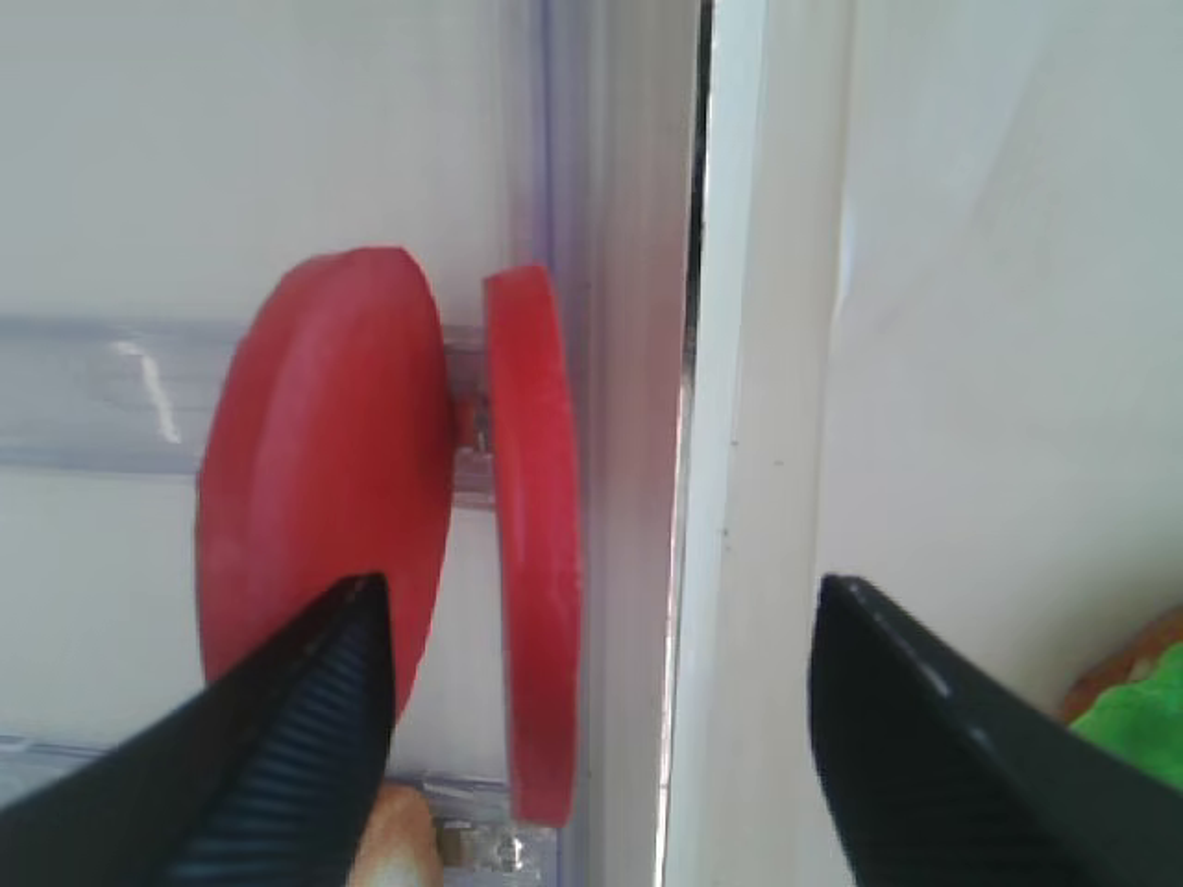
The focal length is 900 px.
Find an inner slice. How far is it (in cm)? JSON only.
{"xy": [533, 540], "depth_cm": 10.1}
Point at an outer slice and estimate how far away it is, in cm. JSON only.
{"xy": [318, 485], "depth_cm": 11.4}
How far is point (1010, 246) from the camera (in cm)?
16.2
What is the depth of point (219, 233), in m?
0.18
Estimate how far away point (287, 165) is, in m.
0.17
